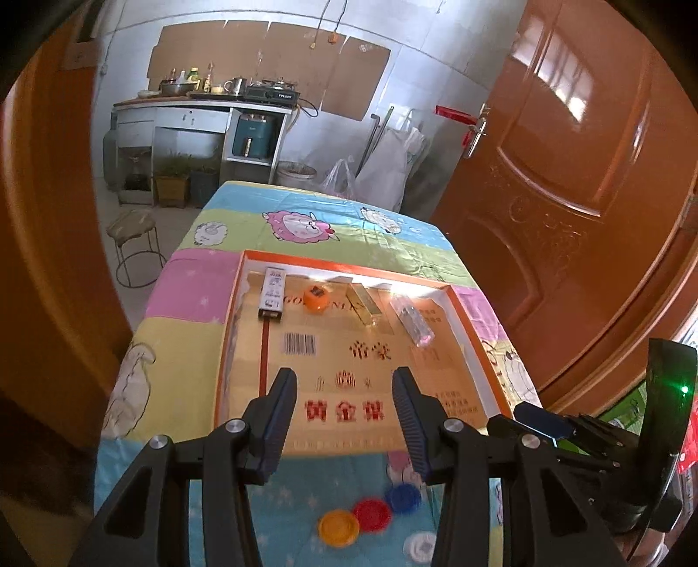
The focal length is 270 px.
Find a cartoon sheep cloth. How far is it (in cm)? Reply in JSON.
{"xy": [301, 227], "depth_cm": 44.2}
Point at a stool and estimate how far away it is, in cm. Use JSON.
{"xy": [132, 235], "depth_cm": 80.8}
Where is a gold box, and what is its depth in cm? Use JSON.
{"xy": [367, 305], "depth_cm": 31.5}
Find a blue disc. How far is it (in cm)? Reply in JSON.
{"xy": [403, 497], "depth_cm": 17.7}
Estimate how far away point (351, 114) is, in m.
1.614
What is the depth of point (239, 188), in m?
0.497
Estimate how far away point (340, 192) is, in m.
1.245
